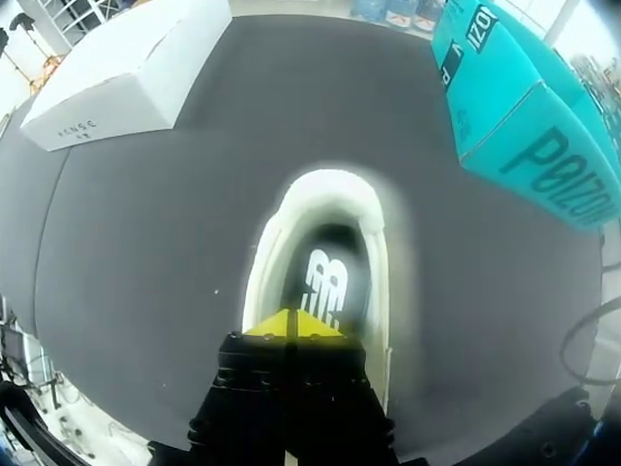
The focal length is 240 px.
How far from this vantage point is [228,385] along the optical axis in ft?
0.200

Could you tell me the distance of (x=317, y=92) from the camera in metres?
0.248

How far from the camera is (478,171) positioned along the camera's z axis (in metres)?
0.229

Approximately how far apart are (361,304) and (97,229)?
306 millimetres

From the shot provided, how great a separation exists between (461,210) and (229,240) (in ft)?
0.800

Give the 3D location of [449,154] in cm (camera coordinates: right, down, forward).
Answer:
(16.8, -9.2, 23.6)

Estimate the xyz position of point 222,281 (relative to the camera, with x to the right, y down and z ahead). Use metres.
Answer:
(-0.080, 0.045, 0.201)

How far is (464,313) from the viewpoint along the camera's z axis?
0.654 feet

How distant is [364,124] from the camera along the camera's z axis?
239 millimetres

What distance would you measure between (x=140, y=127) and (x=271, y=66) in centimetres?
19.2

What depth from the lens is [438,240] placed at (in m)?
0.214

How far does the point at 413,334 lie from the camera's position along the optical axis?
195 millimetres

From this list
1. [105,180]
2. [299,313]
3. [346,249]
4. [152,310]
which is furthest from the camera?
[105,180]

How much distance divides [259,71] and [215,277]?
0.262 metres

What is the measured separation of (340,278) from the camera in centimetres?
15.1

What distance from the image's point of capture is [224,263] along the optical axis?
0.671ft

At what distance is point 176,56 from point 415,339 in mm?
409

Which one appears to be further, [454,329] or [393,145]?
[393,145]

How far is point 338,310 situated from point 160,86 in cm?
28.4

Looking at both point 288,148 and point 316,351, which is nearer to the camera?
point 316,351

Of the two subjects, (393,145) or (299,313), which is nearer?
(299,313)

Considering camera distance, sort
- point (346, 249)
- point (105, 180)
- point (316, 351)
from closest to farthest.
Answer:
1. point (316, 351)
2. point (346, 249)
3. point (105, 180)

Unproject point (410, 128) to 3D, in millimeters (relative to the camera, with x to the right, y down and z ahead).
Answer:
(119, -121, 241)
